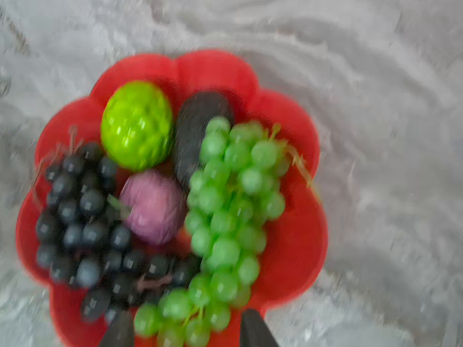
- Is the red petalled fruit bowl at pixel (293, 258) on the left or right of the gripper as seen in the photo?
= right
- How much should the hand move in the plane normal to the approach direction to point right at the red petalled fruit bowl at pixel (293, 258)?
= right: 3.2 inches, then down: 3.4 inches
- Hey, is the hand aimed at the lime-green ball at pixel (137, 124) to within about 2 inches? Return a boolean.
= true
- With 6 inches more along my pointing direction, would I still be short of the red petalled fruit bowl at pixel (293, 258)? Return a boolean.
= false
